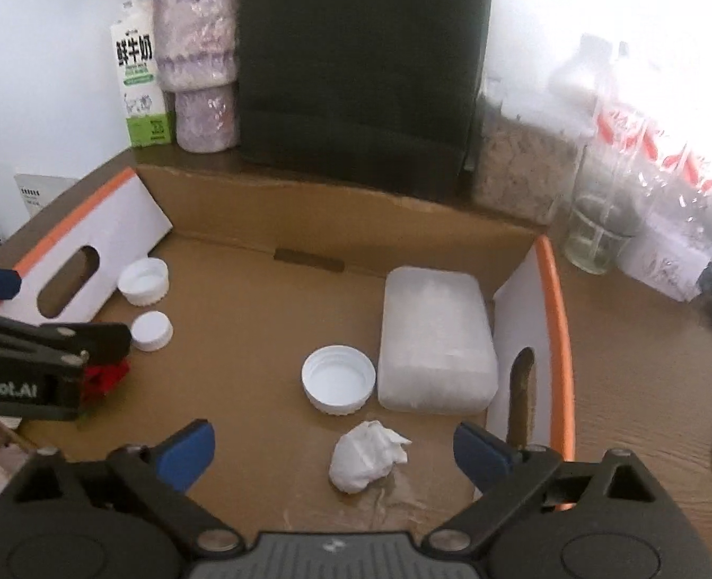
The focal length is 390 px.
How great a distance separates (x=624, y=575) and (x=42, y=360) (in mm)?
157

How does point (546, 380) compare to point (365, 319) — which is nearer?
point (546, 380)

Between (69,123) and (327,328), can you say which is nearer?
(327,328)

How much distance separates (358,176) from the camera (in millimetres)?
425

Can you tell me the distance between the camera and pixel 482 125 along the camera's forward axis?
0.355m

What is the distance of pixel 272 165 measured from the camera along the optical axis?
45.3 centimetres

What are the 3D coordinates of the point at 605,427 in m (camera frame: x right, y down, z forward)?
(0.176, 0.090, 0.223)

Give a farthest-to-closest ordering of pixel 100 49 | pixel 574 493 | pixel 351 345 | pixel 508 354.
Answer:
pixel 100 49 → pixel 351 345 → pixel 508 354 → pixel 574 493

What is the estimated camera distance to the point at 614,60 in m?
0.314

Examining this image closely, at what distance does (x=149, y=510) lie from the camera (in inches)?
2.24

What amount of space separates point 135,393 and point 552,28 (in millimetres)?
534

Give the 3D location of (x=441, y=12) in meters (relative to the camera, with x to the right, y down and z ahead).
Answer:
(0.079, -0.250, 0.284)

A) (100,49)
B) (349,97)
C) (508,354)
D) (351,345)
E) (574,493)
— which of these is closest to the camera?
(574,493)

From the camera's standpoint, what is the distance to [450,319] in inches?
8.81

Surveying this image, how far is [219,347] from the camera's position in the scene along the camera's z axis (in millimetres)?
251

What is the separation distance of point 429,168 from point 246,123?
0.220 m

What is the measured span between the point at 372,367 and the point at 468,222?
0.384 ft

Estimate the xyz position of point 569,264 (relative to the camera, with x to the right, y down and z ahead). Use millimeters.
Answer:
(212, -29, 352)

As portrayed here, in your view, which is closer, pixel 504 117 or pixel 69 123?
pixel 504 117

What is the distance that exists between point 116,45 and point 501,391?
0.614m

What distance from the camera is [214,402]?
22.0 cm

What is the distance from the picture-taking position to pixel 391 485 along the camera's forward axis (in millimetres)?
191

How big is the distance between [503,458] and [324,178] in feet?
1.277
